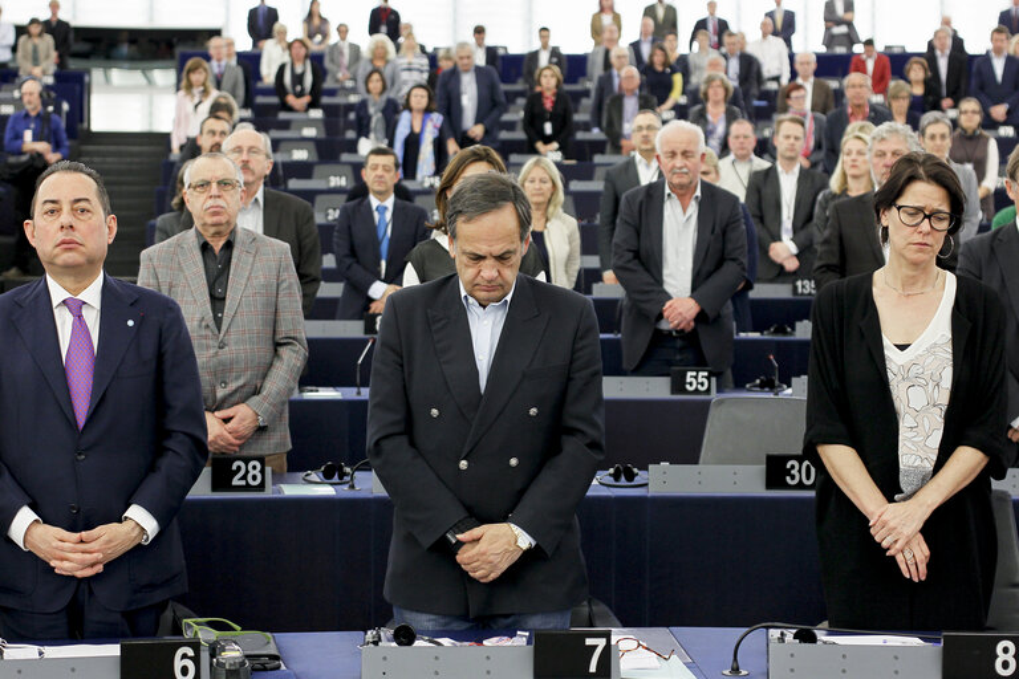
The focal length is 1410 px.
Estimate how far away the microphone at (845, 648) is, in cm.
234.4
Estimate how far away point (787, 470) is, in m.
3.535
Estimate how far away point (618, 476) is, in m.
3.734
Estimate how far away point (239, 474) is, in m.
3.479
